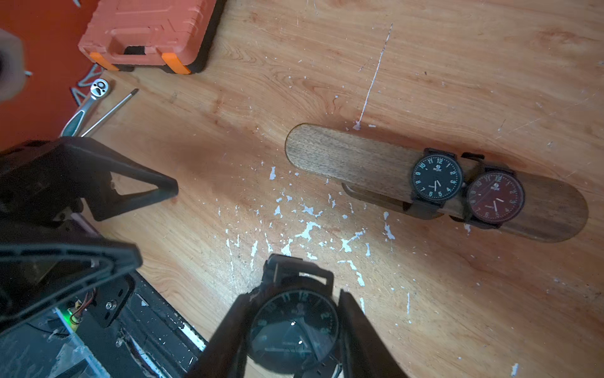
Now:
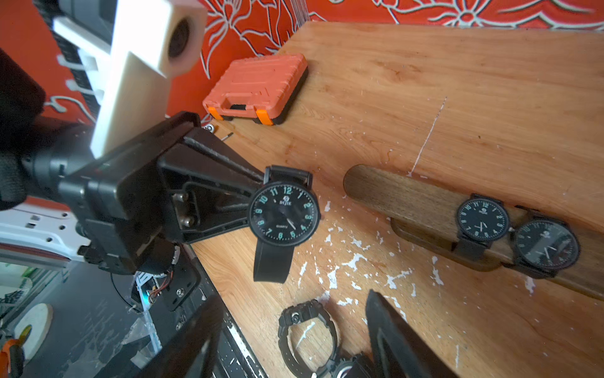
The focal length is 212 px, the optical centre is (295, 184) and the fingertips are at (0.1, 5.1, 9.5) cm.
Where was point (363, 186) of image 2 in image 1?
[308, 152]
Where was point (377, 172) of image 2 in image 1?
[323, 133]
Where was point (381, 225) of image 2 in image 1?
[332, 186]
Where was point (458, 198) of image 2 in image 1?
[411, 155]
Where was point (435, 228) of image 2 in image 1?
[389, 192]
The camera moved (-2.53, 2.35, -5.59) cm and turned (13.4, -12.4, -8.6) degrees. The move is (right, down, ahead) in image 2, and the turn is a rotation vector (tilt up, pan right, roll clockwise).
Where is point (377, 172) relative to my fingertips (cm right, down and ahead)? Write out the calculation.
In image 1: (323, 133)
Lens distortion: small, but non-square pixels can throw off triangulation
Depth by eye ≈ 27.4 cm
Right of the camera ≈ 10.6 cm
Down from the camera ≈ -1.4 cm
Offset = (right, down, depth) - fingertips = (10.6, -1.4, 27.4) - (0.1, 5.1, 9.5) = (10.5, -6.5, 17.9) cm
Between the fingers? no
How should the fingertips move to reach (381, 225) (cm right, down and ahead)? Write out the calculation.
In image 1: (332, 186)
Lens distortion: small, but non-square pixels can throw off triangulation
Depth by eye ≈ 32.6 cm
Right of the camera ≈ 13.3 cm
Down from the camera ≈ 5.8 cm
Offset = (right, down, depth) - fingertips = (13.3, 5.8, 32.6) - (0.1, 5.1, 9.5) = (13.2, 0.7, 23.1) cm
Between the fingers? no
